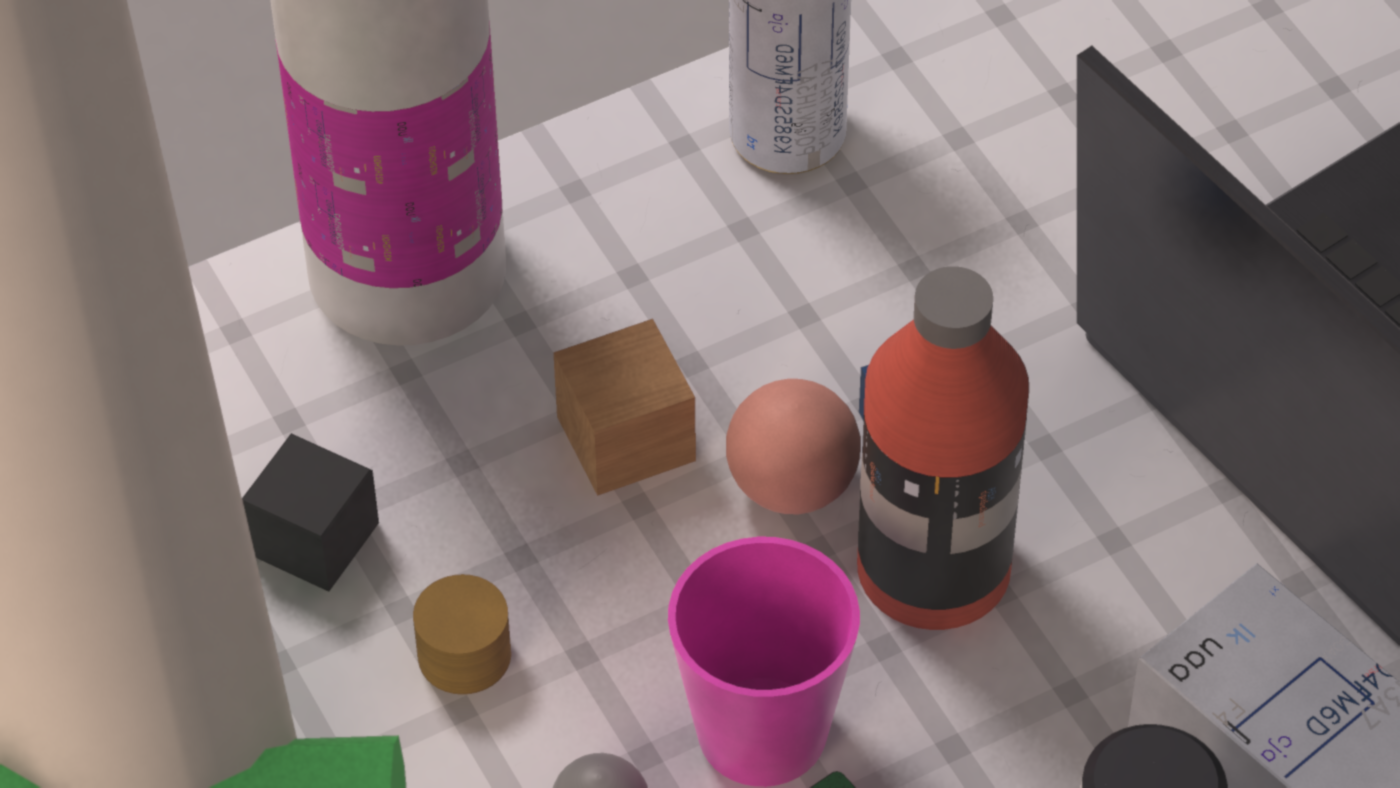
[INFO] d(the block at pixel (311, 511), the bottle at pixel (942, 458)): 27 cm.
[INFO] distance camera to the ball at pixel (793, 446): 163 cm.
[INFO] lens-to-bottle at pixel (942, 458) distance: 154 cm.
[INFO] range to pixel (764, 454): 163 cm.
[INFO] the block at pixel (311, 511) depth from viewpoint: 162 cm.
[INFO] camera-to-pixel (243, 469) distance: 169 cm.
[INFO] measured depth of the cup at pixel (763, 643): 160 cm.
